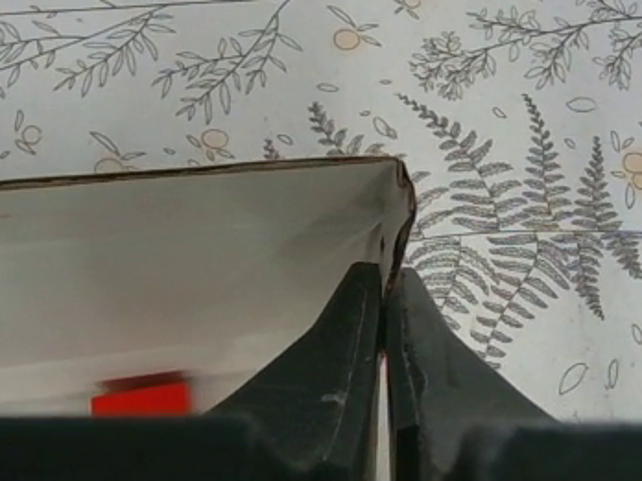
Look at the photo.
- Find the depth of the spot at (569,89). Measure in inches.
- 10.5 inches
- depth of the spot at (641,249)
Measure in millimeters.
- 255 millimeters
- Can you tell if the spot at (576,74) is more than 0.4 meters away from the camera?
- no
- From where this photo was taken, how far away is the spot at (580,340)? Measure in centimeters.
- 24.7 centimeters
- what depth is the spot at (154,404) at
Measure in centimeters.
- 22.9 centimeters
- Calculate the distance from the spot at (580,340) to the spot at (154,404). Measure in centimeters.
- 12.9 centimeters
